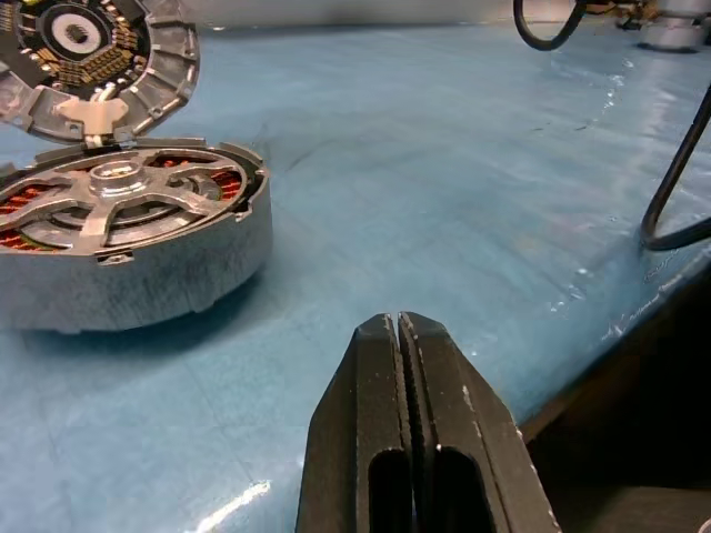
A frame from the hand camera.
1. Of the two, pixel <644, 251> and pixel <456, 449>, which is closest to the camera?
Pixel <456, 449>
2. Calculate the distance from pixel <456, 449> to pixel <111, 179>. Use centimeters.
15.8 cm
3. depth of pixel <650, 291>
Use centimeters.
19.5 cm
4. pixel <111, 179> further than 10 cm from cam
Yes
